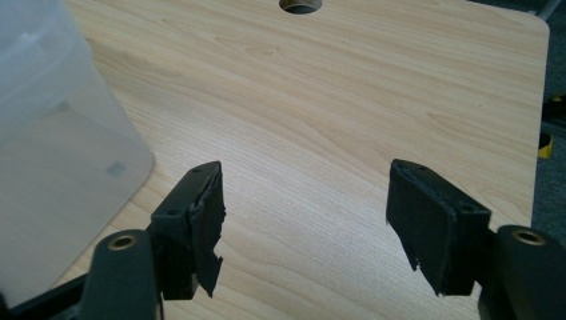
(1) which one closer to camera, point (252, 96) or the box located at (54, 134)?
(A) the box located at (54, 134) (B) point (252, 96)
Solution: (A) the box located at (54, 134)
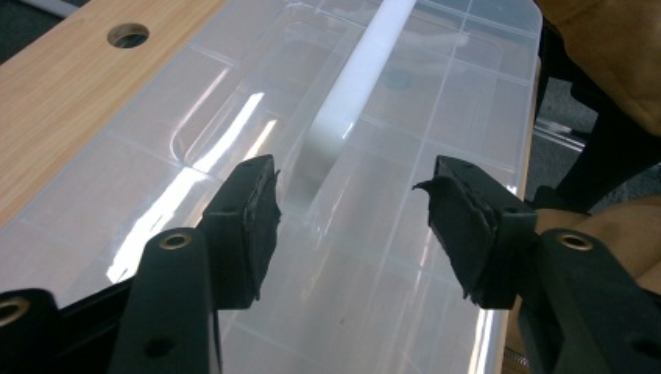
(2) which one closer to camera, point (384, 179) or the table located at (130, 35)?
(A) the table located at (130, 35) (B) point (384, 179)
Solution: (B) point (384, 179)
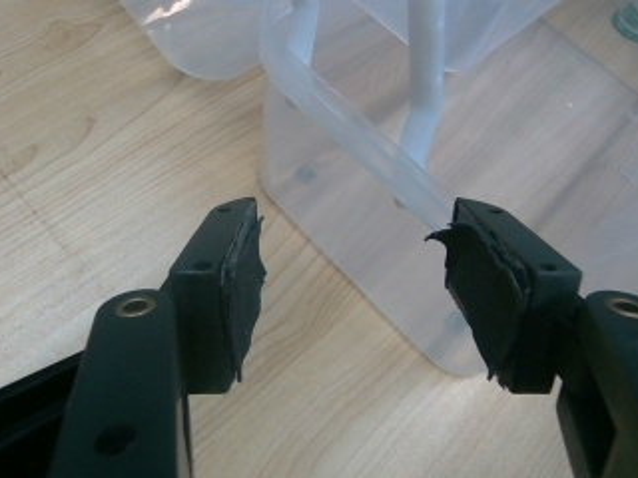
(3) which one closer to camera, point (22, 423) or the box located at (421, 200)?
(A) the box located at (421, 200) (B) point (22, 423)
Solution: (B) point (22, 423)
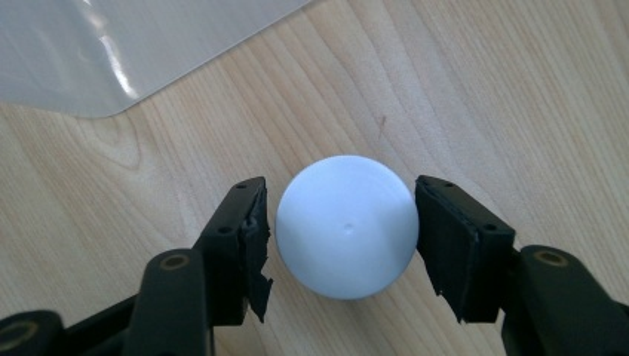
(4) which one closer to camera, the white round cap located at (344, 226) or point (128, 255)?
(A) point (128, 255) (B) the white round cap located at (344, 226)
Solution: (B) the white round cap located at (344, 226)
